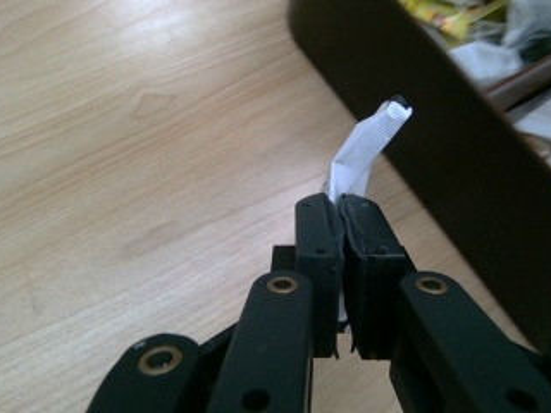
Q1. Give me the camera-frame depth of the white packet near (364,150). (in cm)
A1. 10.4 cm from the camera.

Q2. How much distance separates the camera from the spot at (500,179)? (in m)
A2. Close to 0.116 m.

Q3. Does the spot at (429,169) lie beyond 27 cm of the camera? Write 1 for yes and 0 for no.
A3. 0

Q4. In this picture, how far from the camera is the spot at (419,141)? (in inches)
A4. Depth: 5.6 in.

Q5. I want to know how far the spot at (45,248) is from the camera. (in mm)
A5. It's 147 mm away.

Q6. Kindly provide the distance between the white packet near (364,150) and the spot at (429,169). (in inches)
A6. About 2.2 in.

